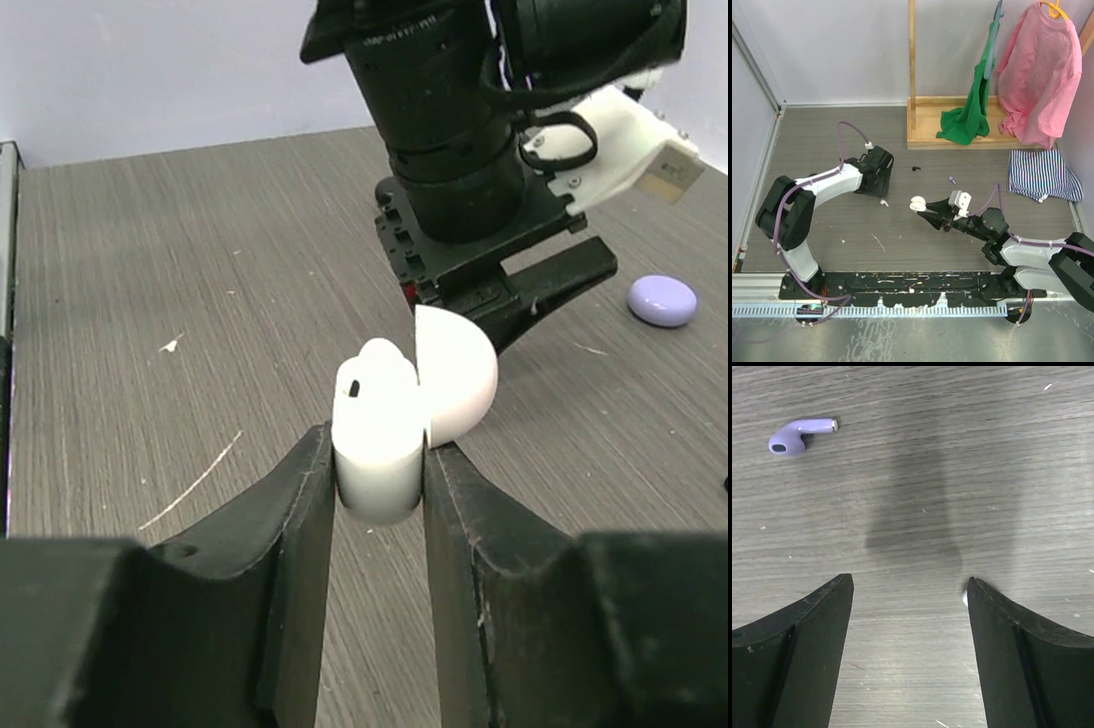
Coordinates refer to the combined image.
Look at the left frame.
narrower than 0.062 m, the lilac case near (662, 299)?
Answer:
Yep.
Tell me how far it is between the white earbud near (373, 372) and the lilac case near (662, 299).
Answer:
About 0.368 m.
Which is further off, the lilac case near (662, 299) or the white earbud near (373, 372)?
Answer:
The lilac case.
